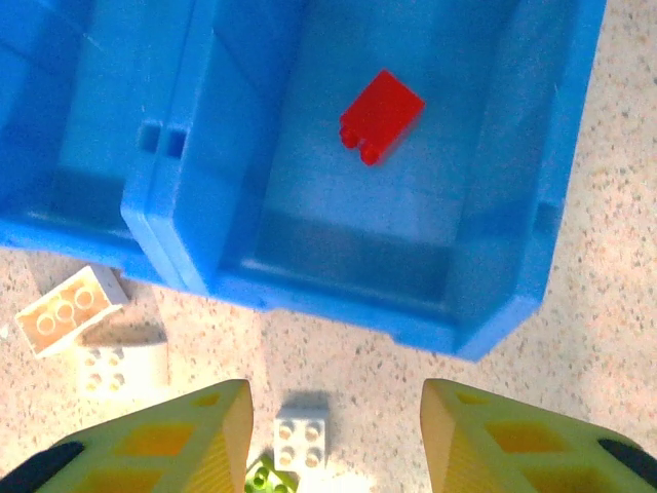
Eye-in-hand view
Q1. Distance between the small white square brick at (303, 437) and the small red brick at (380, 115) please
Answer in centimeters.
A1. Around 19.4 centimeters.

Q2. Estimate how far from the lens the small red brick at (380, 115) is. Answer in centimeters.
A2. Around 22.5 centimeters.

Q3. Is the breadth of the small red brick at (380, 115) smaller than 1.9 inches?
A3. Yes.

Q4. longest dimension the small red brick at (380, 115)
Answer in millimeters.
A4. Around 48 millimeters.

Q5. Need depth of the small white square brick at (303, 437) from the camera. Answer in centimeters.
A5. Around 24.1 centimeters.

